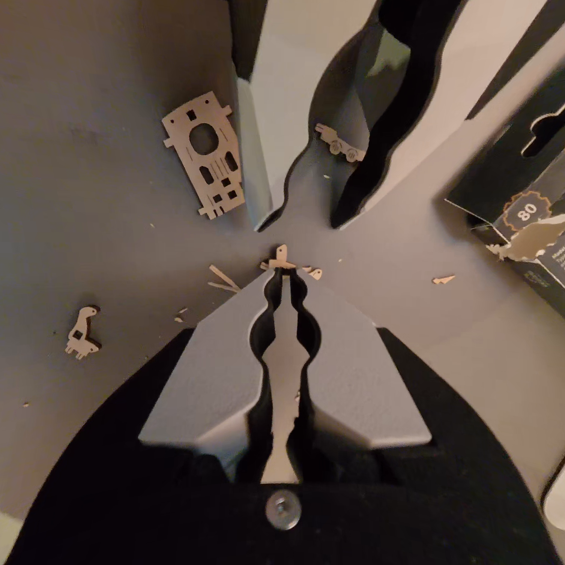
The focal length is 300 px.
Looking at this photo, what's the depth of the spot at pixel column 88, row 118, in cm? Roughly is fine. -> 14 cm
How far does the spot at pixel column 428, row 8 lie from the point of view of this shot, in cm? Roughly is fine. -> 9 cm
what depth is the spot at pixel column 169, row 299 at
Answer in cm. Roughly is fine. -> 17 cm
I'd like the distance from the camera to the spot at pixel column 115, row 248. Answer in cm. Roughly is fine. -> 16 cm
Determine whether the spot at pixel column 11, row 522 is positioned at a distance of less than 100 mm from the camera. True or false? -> false
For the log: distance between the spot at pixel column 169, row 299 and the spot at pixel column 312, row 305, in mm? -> 94 mm
